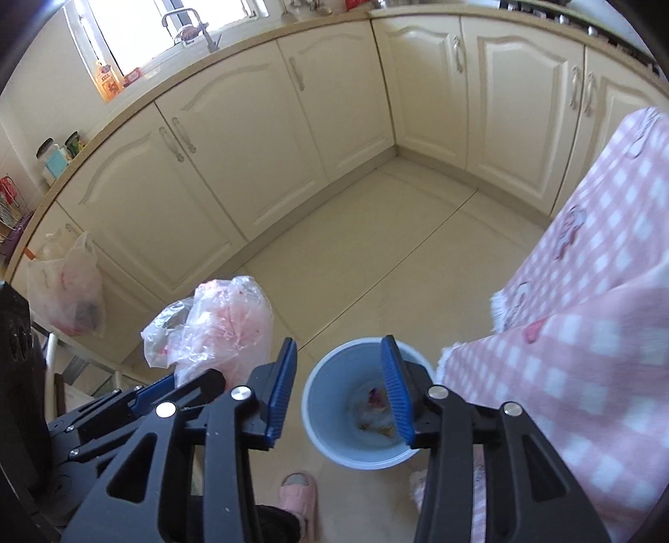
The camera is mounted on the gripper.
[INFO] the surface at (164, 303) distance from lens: 0.88 meters.
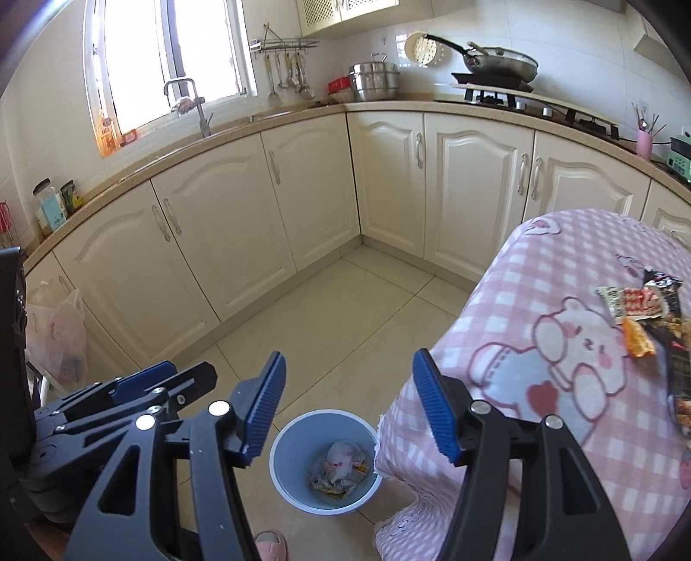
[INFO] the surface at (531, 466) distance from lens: 0.05 meters.
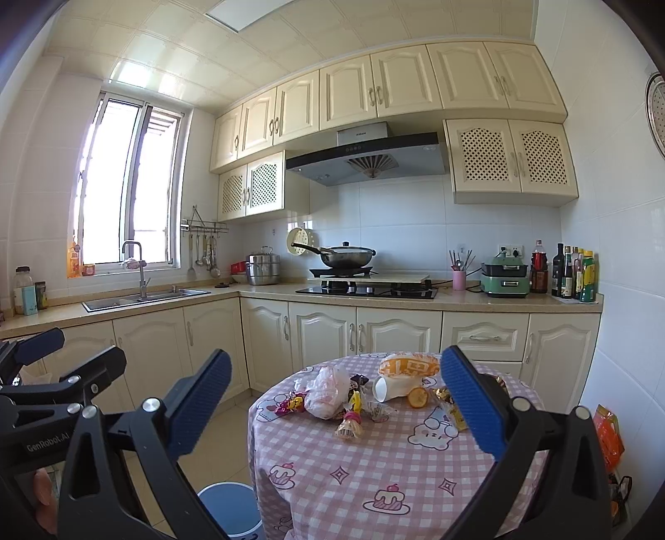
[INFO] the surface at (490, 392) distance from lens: 0.08 meters.
